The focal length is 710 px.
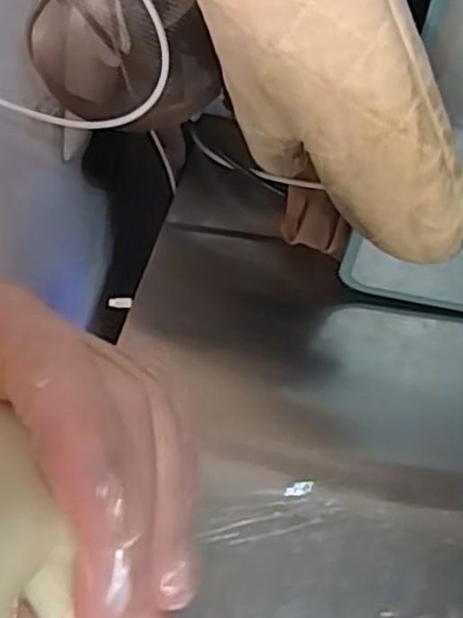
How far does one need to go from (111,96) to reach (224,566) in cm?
34.2

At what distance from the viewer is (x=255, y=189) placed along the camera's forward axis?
0.66 meters

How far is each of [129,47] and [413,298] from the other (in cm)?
29.7

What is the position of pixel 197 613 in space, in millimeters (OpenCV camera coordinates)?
(-16, 177, 486)

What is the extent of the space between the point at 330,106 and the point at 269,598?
1.041ft

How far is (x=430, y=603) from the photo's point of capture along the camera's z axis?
19.18 inches

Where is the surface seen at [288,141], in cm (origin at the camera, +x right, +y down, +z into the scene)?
(3.3, -9.9, 40.3)

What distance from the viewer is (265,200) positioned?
26.23 inches

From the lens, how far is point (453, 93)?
34.9 cm

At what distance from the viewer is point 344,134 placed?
341mm

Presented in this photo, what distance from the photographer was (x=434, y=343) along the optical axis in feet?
2.06

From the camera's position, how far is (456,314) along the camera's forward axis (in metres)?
0.58

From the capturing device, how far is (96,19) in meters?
0.50

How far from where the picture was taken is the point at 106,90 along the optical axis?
546 millimetres

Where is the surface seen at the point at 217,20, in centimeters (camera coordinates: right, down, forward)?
(-0.7, -14.5, 33.6)
